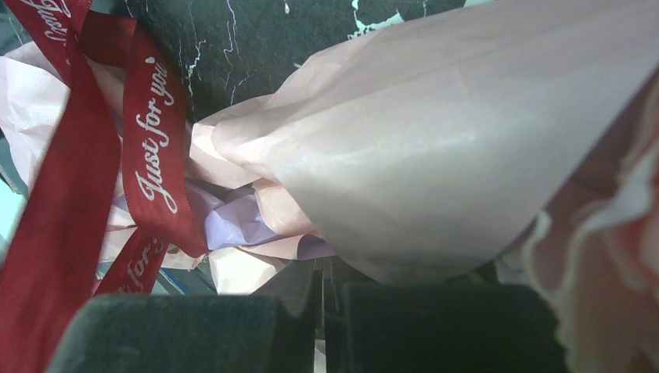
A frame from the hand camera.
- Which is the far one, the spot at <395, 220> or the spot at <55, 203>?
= spot at <55, 203>
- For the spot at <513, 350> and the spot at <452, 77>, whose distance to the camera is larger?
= spot at <452, 77>
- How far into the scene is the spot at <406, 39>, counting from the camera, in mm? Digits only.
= 75
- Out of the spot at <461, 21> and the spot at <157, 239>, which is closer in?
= spot at <461, 21>
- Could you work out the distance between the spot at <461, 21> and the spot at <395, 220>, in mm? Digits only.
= 43
